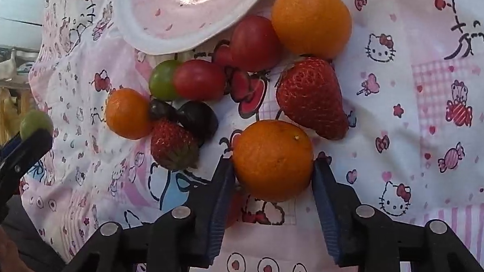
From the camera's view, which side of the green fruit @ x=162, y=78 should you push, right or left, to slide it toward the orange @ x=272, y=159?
left

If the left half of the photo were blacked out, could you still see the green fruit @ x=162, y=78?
no

